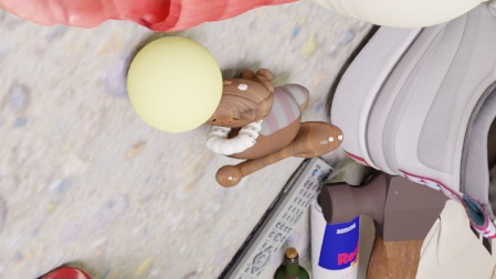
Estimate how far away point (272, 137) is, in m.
0.485
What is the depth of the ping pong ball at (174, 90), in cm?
42.6
